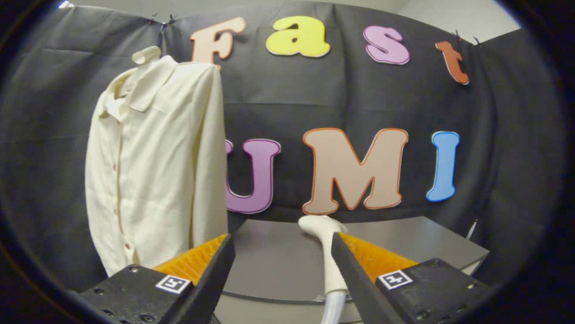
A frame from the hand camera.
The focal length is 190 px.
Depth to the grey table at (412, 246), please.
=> Approximately 31.4 cm.
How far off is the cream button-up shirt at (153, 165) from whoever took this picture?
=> Approximately 25.4 cm.
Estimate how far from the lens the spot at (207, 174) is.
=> Approximately 29.0 cm.
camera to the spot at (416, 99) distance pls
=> Approximately 56.3 cm.
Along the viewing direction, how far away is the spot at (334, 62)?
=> Approximately 58.3 cm.
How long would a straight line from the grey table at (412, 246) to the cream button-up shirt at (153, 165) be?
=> Approximately 51.9 cm.
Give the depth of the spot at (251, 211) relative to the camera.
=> Approximately 67.3 cm.
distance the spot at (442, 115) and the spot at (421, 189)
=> Approximately 34.2 cm.
